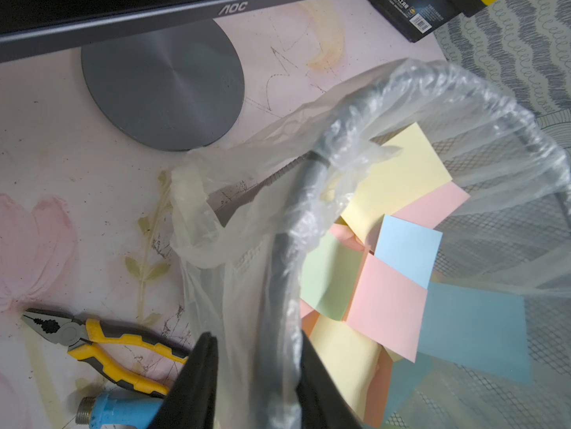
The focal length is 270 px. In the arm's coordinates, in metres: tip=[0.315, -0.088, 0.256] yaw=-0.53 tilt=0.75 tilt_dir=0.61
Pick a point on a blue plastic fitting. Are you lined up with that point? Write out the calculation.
Blue plastic fitting: pixel (120, 409)
Going straight down, the gripper lands at: (252, 346)
Gap right in the image ≈ -0.052 m
Gap up in the image ≈ -0.107 m
Image right, in the arm's axes = (cos(yaw), sin(yaw)) = (cos(-0.53), sin(-0.53)) = (0.863, -0.506)
Image up, in the arm's axes = (-sin(yaw), cos(yaw)) = (0.506, 0.863)
Move = gap right · image right + gap up · image up = -0.052 · (0.863, -0.506) + (-0.107) · (0.506, 0.863) = (-0.099, -0.066) m
Goal = tip + move = (0.315, -0.088) + (-0.099, -0.066) = (0.216, -0.154) m
Distance to move = √((-0.099)² + (-0.066)²) = 0.119 m
Lined up (within 0.02 m)? 0.119 ≥ 0.02, so no
